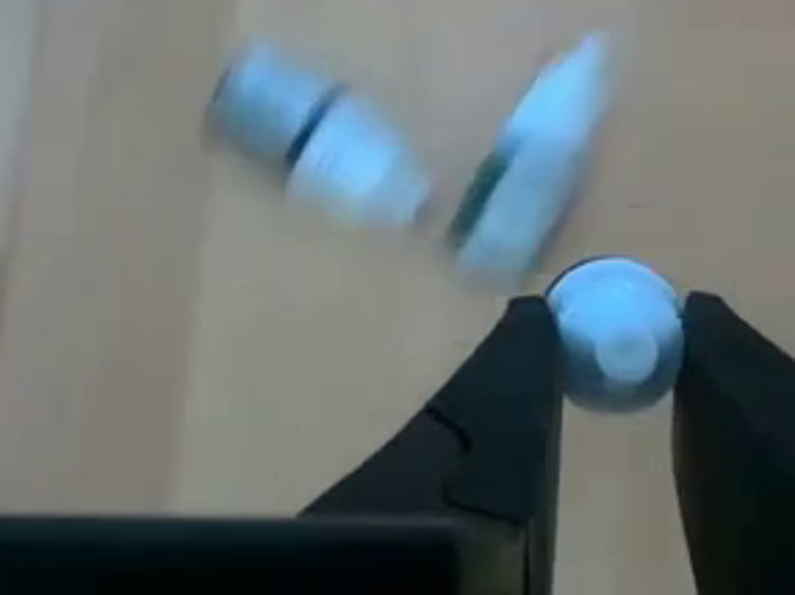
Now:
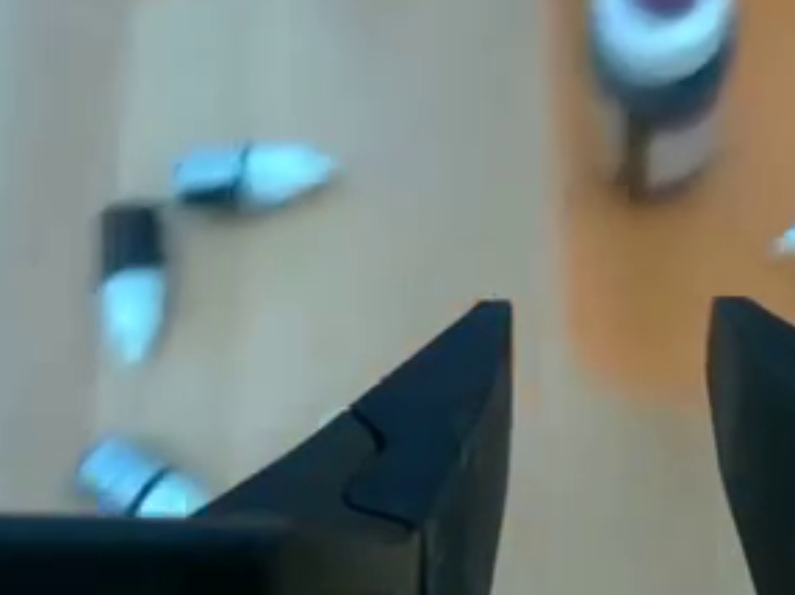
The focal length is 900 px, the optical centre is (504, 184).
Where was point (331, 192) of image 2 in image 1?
out of view
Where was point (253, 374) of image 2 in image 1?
out of view
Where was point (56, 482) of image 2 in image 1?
[184, 110]
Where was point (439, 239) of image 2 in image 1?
out of view
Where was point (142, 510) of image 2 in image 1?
[312, 141]
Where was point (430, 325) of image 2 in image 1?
out of view
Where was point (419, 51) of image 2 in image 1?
out of view
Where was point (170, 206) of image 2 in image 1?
out of view
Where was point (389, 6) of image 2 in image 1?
out of view
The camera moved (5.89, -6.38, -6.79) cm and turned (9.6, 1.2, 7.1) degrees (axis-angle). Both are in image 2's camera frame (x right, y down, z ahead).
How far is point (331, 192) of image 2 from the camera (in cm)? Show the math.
In image 1: out of view, so can't triangulate
Depth ~ 28.9 cm
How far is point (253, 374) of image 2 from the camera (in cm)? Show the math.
In image 1: out of view, so can't triangulate
Depth ~ 27.3 cm
